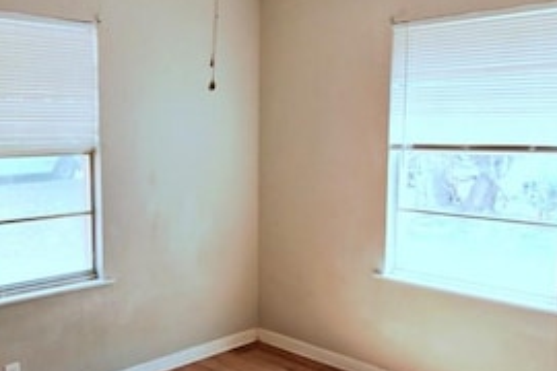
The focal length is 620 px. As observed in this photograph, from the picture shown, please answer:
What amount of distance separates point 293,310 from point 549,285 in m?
1.59

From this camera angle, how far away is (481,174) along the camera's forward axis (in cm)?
331

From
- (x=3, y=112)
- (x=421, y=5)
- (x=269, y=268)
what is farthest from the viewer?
(x=269, y=268)

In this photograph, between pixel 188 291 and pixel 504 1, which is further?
pixel 188 291

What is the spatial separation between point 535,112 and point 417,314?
4.03 ft

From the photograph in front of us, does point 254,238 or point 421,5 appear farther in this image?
point 254,238

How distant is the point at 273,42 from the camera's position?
410 centimetres

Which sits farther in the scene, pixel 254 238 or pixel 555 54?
pixel 254 238

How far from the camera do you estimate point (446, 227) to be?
3.48 metres

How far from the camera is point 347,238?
3824 mm

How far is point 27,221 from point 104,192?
45 cm

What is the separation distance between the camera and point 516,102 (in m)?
3.15

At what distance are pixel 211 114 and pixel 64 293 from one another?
4.71ft

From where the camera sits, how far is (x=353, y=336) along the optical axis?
3852 millimetres

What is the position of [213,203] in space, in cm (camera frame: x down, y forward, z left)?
(12, 398, 43)

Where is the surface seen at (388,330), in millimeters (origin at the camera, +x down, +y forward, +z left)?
(842, 3685, -615)

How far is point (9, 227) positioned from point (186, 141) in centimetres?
121

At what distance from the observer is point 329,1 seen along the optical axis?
3792 mm

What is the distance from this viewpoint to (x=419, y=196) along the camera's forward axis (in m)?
3.56

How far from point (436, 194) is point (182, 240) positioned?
4.91ft

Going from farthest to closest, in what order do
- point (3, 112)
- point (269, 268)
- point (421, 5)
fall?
point (269, 268), point (421, 5), point (3, 112)

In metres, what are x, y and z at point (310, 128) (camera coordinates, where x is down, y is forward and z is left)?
(-0.35, 3.95, -0.18)

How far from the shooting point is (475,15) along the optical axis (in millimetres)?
3232
